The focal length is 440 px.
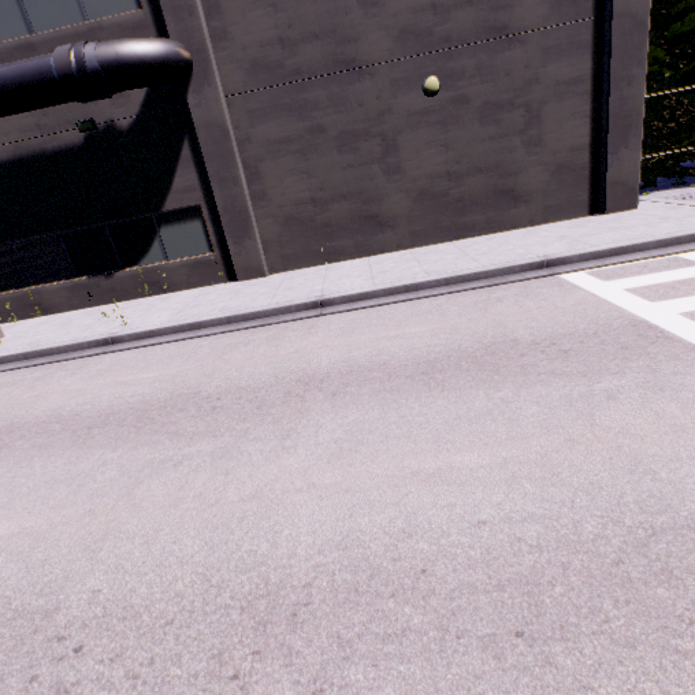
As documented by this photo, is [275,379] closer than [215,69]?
Yes

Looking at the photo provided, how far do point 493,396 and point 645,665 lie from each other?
310cm

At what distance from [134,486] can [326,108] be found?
35.5 ft

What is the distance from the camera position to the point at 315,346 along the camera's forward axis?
26.0ft

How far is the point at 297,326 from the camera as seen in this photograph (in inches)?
363

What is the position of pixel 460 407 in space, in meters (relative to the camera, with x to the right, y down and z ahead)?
(1.34, 0.71, 5.24)

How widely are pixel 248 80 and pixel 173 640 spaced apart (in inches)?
497

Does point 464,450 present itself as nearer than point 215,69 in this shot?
Yes

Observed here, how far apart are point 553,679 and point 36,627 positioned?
3736 millimetres

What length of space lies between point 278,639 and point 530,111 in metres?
13.4

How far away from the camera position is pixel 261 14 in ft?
36.4

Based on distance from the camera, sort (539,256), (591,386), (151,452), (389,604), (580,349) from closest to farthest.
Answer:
(389,604)
(591,386)
(151,452)
(580,349)
(539,256)

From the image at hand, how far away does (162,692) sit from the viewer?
2791mm

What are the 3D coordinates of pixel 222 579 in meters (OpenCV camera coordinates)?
(-1.01, 1.87, 3.53)

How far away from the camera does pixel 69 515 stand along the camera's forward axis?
15.3ft

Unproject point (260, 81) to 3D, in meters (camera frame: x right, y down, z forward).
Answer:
(-2.33, -7.10, 11.65)

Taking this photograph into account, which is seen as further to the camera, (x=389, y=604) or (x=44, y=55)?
(x=44, y=55)

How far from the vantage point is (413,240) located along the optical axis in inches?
521

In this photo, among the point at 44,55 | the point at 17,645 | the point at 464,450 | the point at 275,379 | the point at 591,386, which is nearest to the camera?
the point at 17,645

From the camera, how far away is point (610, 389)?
501 cm

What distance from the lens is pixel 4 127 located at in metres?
12.1

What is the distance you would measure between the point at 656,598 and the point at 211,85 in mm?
13348

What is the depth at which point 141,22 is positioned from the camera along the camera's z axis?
36.6ft
